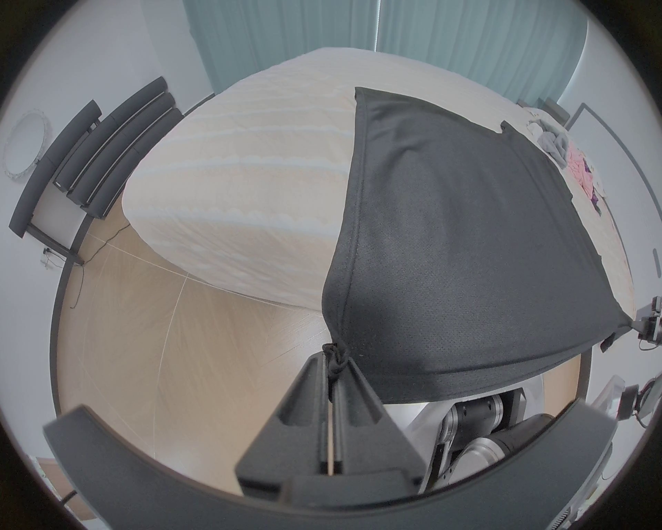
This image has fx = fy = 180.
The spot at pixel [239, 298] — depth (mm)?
I'd estimate 552 millimetres.
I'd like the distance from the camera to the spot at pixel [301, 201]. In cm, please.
Maybe 17.1 centimetres.
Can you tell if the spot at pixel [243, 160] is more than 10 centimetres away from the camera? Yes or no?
yes
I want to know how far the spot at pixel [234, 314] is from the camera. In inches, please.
Estimated at 21.0 inches.
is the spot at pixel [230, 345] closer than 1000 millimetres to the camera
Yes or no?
yes
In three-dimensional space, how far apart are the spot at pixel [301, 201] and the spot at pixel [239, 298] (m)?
It comes to 0.502 metres.
